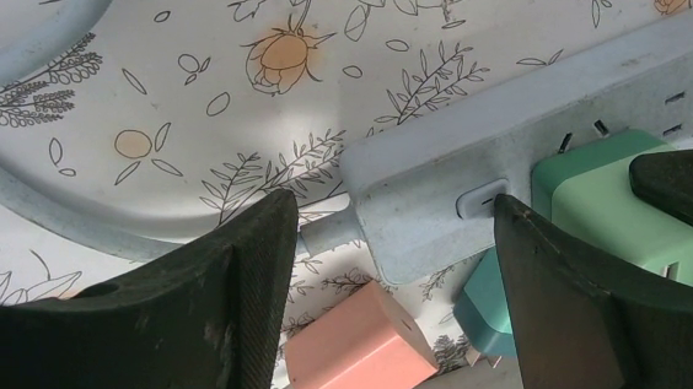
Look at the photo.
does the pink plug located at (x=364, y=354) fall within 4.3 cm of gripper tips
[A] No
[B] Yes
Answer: [A] No
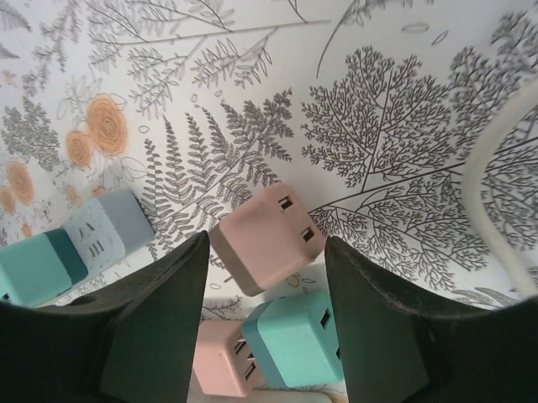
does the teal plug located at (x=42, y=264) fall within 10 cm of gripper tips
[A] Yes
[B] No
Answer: [B] No
